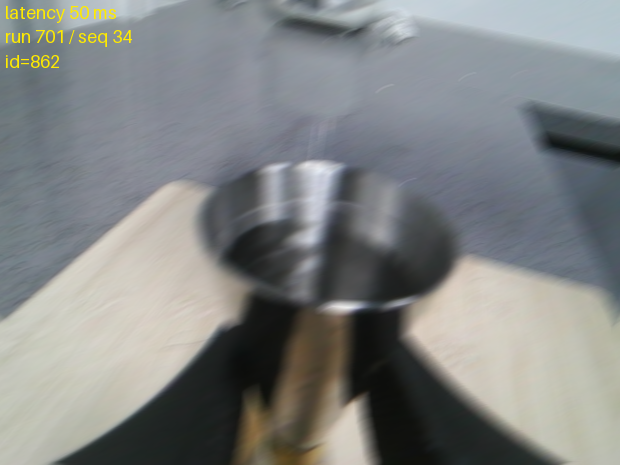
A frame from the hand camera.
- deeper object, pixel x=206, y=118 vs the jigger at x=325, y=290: Pixel x=206, y=118.
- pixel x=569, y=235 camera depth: 37 centimeters.
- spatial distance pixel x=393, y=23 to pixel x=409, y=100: 42 centimeters.
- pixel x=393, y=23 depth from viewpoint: 96 centimeters.
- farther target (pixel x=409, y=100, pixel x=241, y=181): Pixel x=409, y=100.
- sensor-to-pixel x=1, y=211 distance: 28 centimeters.
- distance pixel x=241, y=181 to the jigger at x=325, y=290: 3 centimeters.
